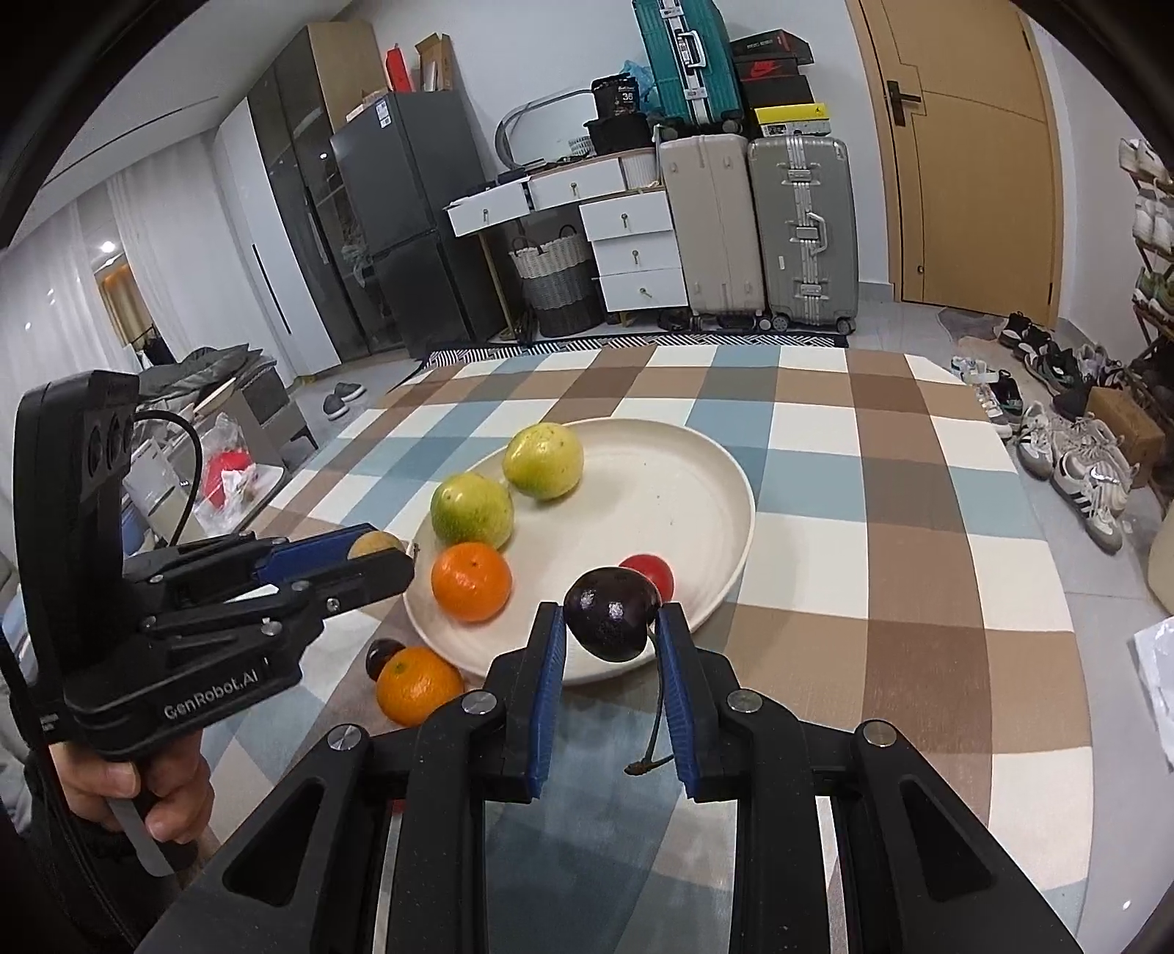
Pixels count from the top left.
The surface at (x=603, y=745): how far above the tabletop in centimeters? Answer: 0.0 cm
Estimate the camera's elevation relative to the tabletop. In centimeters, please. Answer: 17.9 cm
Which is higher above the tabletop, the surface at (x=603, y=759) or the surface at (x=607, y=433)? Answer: the surface at (x=607, y=433)
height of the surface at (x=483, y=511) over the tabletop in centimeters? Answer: 4.1 cm
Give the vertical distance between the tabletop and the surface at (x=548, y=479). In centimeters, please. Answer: 2.9 cm
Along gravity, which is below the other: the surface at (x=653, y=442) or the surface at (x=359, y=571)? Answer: the surface at (x=653, y=442)
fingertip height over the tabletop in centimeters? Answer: 6.9 cm
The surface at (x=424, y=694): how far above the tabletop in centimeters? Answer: 2.7 cm
